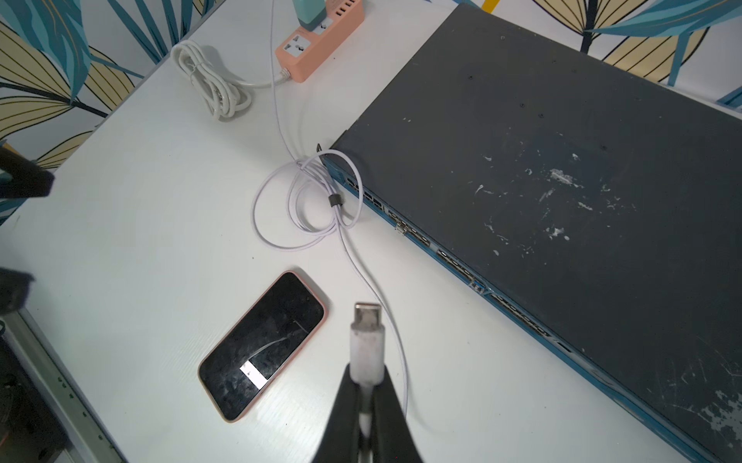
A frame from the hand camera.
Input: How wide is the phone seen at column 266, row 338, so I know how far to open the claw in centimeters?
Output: 7.3
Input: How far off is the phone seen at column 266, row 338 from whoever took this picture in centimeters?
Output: 29.2
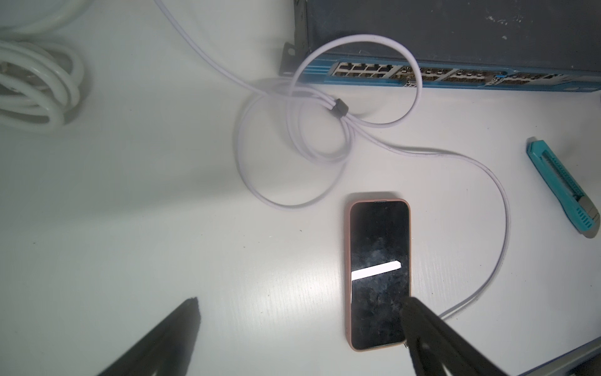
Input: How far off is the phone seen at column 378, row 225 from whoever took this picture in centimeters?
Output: 22.5
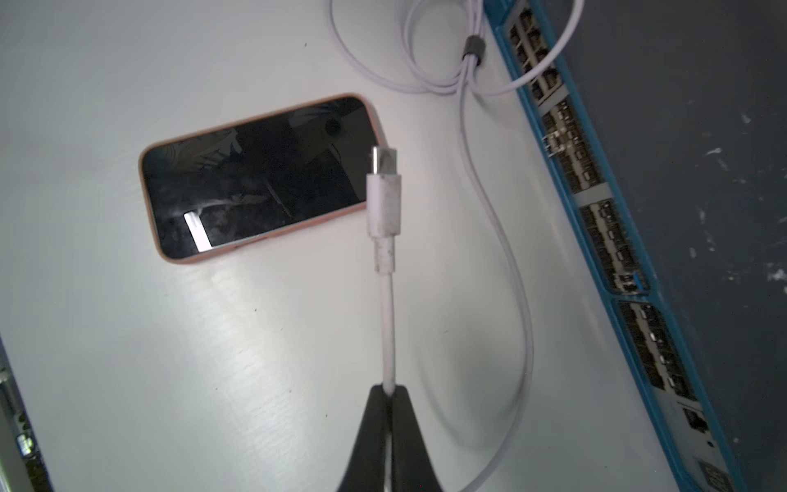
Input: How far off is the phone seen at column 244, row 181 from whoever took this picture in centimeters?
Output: 17.6
